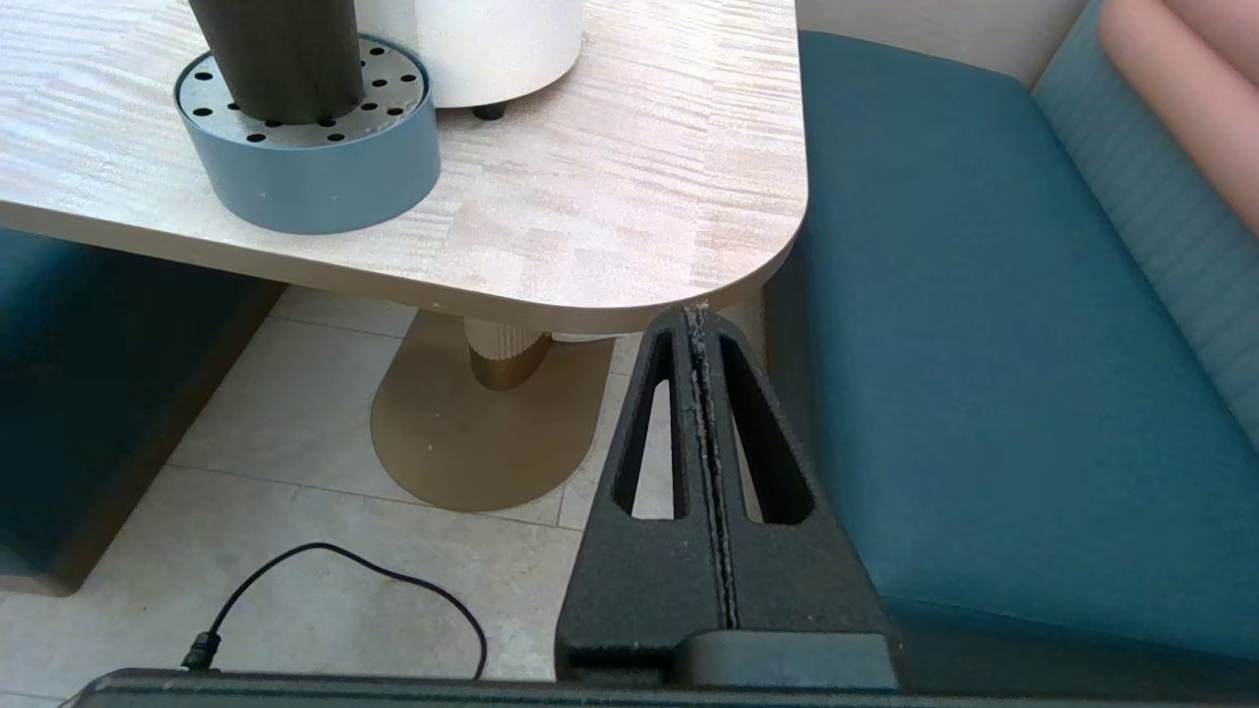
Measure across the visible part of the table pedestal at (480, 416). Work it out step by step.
True size ≈ 36.1 cm
Edge pixels: (375, 400), (593, 434)
Size in pixels = √((593 - 375)² + (434 - 400)²) = 221 px
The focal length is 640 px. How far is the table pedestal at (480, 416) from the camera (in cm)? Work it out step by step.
Distance = focal length × true size / size in pixels = 640 × 36.1 / 221 = 104.5 cm
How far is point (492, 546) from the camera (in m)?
0.912
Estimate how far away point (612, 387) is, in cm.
113.1
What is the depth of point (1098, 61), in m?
1.095
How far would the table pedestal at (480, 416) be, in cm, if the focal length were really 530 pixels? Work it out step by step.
Distance = focal length × true size / size in pixels = 530 × 36.1 / 221 = 86.6 cm
